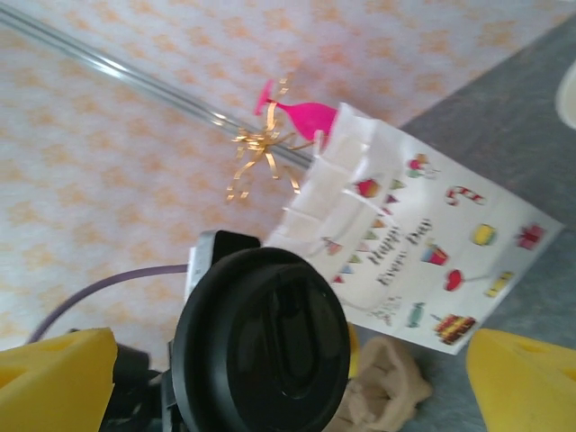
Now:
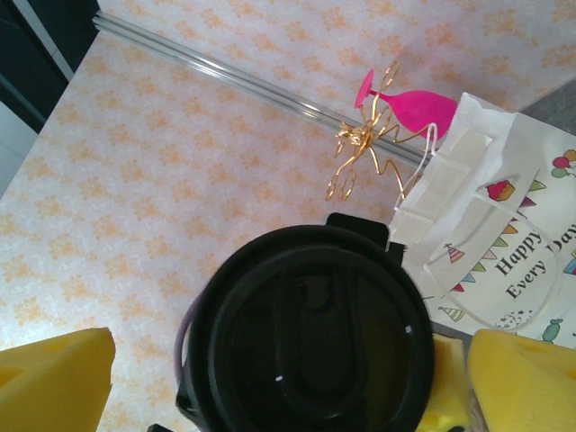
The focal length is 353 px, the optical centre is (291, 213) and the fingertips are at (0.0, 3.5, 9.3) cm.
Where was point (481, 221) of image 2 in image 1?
[353, 216]
